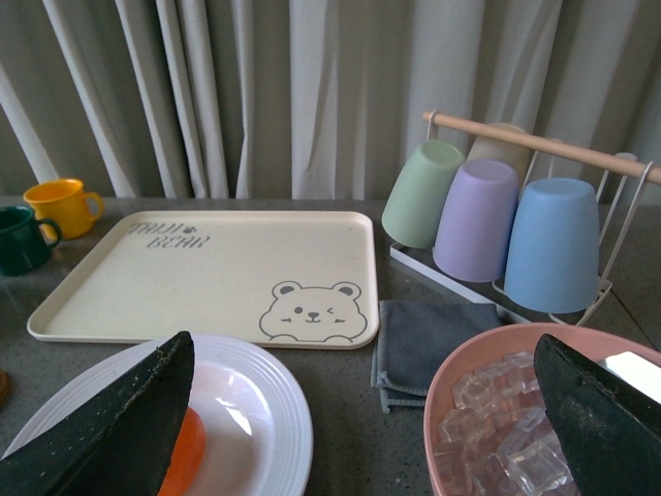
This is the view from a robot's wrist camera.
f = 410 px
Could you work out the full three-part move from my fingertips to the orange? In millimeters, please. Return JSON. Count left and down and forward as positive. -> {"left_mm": 106, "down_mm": 189, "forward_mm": 106}
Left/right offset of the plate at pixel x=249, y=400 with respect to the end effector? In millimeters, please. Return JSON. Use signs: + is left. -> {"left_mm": 76}
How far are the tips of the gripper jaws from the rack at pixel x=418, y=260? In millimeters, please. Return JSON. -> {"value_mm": 432}
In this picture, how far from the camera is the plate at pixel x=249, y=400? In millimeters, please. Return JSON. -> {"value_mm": 342}
